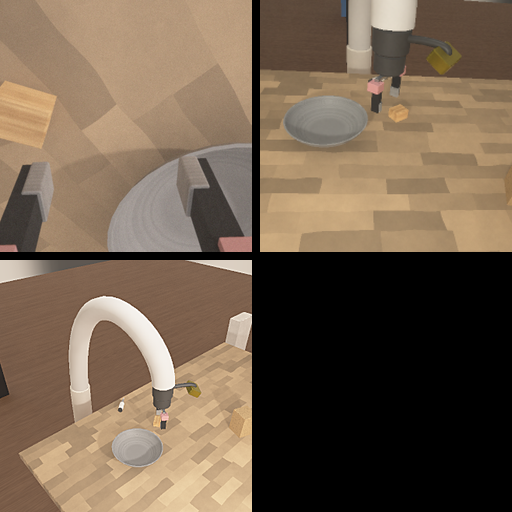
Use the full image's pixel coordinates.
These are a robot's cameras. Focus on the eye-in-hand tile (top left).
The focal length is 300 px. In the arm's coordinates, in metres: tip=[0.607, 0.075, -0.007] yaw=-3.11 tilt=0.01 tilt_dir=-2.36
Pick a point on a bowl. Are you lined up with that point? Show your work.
Bowl: at (250, 191)
Spot straight below the gripper: (111, 110)
Offset right in the image ≈ 0.116 m
Offset up in the image ≈ -0.081 m
Image right, in the arm's axes = (cos(yaw), sin(yaw)) = (cos(-3.11), sin(-3.11)) = (-1.000, -0.032)
Image up, in the arm's axes = (-sin(yaw), cos(yaw)) = (0.032, -1.000)
Move = offset right × image right + offset up × image up = 0.116 × (-1.000, -0.032) + (-0.081) × (0.032, -1.000) = (-0.119, 0.077) m
Target = tip + move = (0.607, 0.075) + (-0.119, 0.077) = (0.488, 0.152) m
Length of the move = √((-0.119)² + 0.077²) = 0.142 m
Lined up (within 0.02 m)? 0.142 ≥ 0.02, so no
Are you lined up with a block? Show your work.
Block: at (21, 114)
Spot straight below the gripper: (111, 110)
Offset right in the image ≈ -0.057 m
Offset up in the image ≈ 0.013 m
Image right, in the arm's axes = (cos(yaw), sin(yaw)) = (cos(-3.11), sin(-3.11)) = (-1.000, -0.032)
Image up, in the arm's axes = (-sin(yaw), cos(yaw)) = (0.032, -1.000)
Move = offset right × image right + offset up × image up = -0.057 × (-1.000, -0.032) + 0.013 × (0.032, -1.000) = (0.057, -0.011) m
Target = tip + move = (0.607, 0.075) + (0.057, -0.011) = (0.664, 0.064) m
Length of the move = √(0.057² + (-0.011)²) = 0.058 m
Lined up (within 0.02 m)? 0.058 ≥ 0.02, so no
